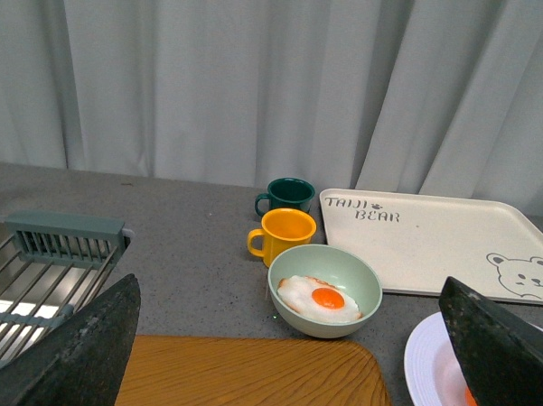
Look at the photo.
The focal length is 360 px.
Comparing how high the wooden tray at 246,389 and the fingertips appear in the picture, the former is lower.
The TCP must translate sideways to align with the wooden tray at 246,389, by 1.7 centimeters to the left.
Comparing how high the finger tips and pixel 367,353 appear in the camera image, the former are higher.
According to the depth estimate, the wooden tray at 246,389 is 35.4 centimeters from the camera.
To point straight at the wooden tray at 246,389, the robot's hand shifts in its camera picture down.
